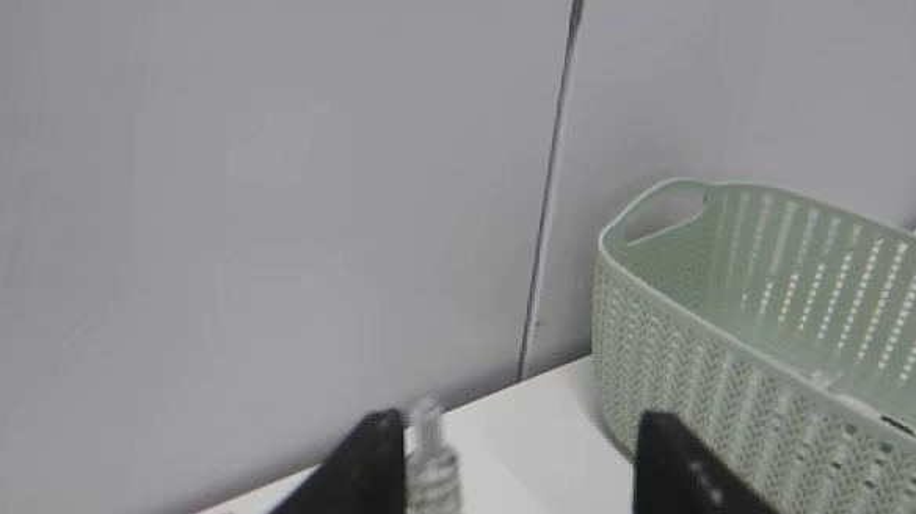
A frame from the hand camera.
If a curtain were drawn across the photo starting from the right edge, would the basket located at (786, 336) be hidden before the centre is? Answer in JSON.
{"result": "yes"}
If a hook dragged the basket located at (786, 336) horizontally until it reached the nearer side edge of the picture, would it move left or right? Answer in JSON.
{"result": "right"}
